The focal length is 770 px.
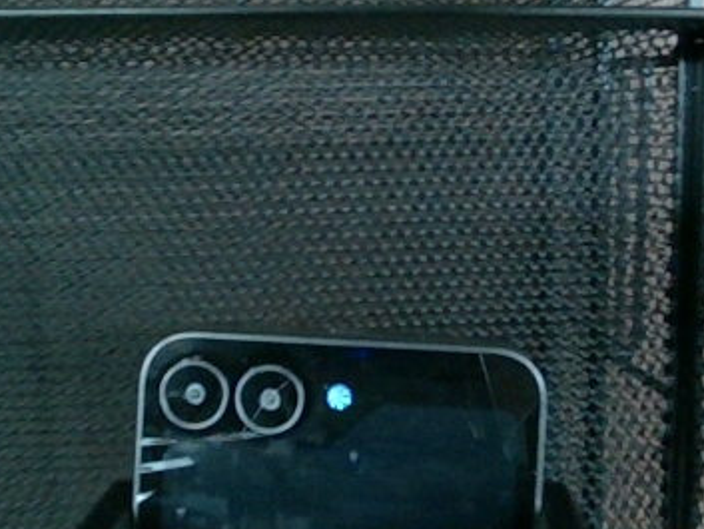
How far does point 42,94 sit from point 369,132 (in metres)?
0.12

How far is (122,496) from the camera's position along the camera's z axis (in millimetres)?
148

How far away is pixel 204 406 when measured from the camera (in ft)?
0.48

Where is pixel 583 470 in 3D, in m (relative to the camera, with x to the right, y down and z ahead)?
(0.084, 0.075, 0.279)

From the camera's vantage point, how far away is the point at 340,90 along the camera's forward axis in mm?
289

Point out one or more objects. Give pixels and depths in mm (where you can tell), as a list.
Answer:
- black phone [336,492]: 147 mm
- black mesh basket [352,150]

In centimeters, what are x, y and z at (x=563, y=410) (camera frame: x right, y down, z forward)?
(8.4, 5.8, 30.4)

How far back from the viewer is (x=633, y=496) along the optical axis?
0.20 m

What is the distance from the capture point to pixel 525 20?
0.478 ft

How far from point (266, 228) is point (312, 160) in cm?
3.1

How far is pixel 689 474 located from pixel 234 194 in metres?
0.18

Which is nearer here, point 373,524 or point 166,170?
point 373,524

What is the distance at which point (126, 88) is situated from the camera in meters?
0.29

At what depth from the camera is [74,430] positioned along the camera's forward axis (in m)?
0.30

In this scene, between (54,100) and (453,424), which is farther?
(54,100)

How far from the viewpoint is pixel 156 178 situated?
288mm

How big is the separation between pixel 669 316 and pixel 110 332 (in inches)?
7.95

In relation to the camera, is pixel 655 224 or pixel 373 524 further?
pixel 655 224
